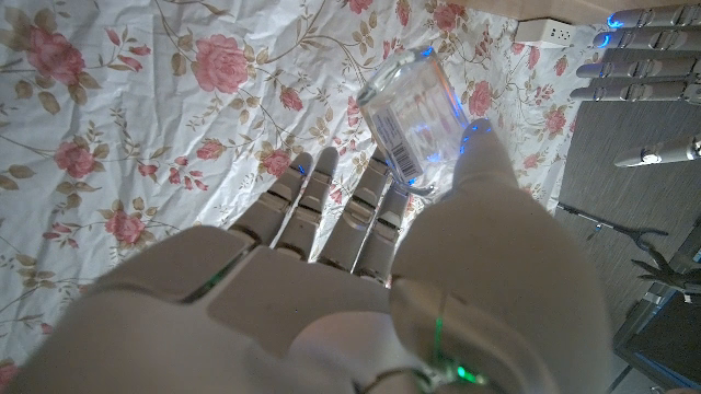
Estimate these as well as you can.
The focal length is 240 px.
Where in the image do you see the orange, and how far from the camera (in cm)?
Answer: I can't see the orange here.
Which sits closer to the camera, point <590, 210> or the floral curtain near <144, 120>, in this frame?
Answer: The floral curtain near <144, 120>
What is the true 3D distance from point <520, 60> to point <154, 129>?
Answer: 88.3 cm
